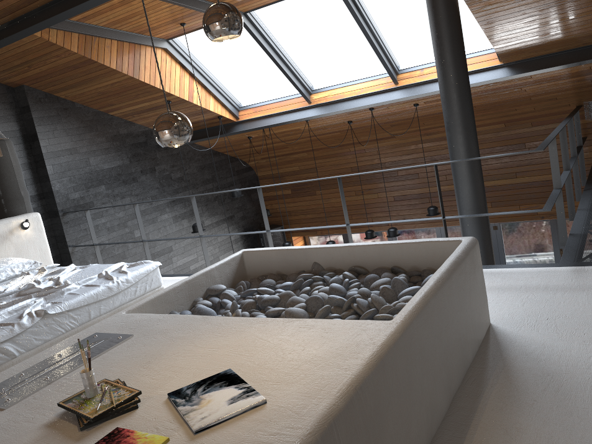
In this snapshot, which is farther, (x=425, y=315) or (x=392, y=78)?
(x=392, y=78)

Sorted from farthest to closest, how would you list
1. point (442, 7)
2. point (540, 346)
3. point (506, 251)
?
point (506, 251), point (442, 7), point (540, 346)

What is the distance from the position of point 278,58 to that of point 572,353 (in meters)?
5.38

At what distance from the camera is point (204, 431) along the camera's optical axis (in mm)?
1780

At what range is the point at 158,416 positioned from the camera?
194cm

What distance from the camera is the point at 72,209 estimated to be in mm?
7510

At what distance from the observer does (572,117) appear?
255 inches

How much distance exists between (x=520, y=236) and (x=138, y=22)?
6.91 m

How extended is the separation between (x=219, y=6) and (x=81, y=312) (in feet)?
8.41

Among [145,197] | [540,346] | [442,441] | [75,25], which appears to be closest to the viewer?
[442,441]

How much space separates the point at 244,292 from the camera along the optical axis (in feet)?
12.4

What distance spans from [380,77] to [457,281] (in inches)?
190

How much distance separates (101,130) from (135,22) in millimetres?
2134

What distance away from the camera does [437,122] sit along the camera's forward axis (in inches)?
336

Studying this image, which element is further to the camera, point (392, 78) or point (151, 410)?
point (392, 78)

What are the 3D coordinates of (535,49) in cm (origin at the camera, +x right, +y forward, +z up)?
(262, 603, 189)

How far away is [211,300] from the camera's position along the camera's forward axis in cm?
380

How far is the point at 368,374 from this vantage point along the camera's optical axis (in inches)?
78.4

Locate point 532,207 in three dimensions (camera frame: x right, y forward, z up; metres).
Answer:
(3.74, 8.74, 0.23)

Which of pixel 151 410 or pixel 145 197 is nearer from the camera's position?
pixel 151 410

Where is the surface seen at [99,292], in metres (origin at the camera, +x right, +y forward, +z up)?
(-1.38, 3.85, -0.50)

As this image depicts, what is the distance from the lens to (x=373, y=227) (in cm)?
1023

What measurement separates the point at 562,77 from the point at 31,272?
6340 mm
